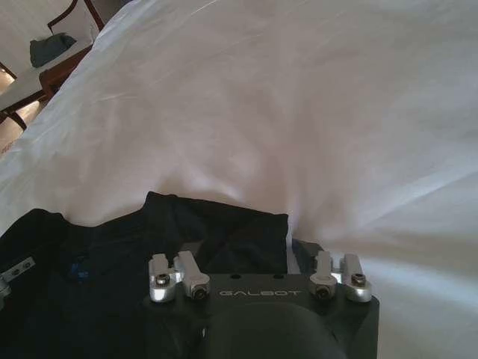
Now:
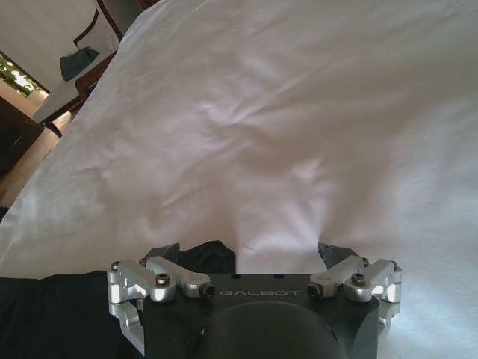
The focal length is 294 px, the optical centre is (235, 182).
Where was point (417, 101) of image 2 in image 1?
out of view
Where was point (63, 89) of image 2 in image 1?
[30, 77]
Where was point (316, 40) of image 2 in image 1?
[443, 103]
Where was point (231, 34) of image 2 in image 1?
[259, 56]
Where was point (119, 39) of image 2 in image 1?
[99, 30]
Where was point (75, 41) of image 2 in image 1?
[50, 25]
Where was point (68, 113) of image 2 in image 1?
[36, 103]
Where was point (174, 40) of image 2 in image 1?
[167, 48]
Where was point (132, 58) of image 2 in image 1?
[108, 63]
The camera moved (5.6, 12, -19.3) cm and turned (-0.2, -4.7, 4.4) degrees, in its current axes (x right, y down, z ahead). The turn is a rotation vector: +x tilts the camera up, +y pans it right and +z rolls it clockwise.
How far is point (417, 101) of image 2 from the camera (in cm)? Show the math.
Same point in image 1: out of view, so can't triangulate
Estimated depth ≈ 24.2 cm
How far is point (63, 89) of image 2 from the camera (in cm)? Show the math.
Same point in image 1: (30, 77)
Lens distortion: small
With the camera's turn undone = (30, 77) rotated by (0.2, 4.7, -4.4) degrees = (57, 96)
Shift in y = 96 - 89 = 7 px, too small to triangulate
Estimated depth ≈ 329.1 cm
